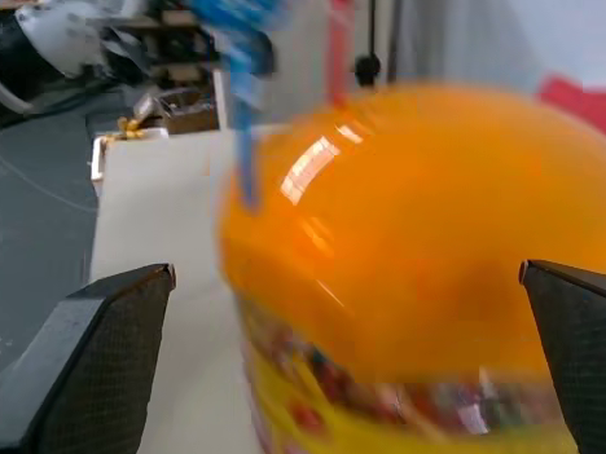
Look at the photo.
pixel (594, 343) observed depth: 3 in
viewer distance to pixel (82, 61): 14 in
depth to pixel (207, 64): 13 in
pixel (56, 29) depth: 13 in
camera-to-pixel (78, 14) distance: 13 in
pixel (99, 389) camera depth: 3 in
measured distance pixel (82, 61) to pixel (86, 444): 13 in
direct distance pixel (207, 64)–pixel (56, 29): 4 in
